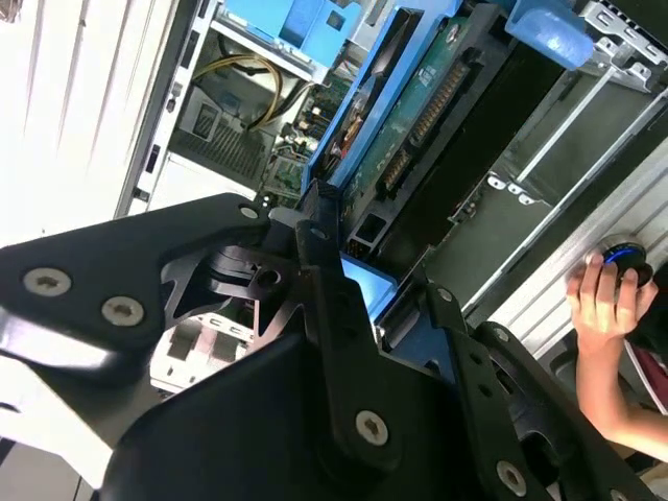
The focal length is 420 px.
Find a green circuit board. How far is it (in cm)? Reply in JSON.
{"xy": [383, 157], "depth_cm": 13.0}
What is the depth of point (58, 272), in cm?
6.8
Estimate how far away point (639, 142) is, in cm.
31.9
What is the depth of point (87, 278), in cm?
6.9
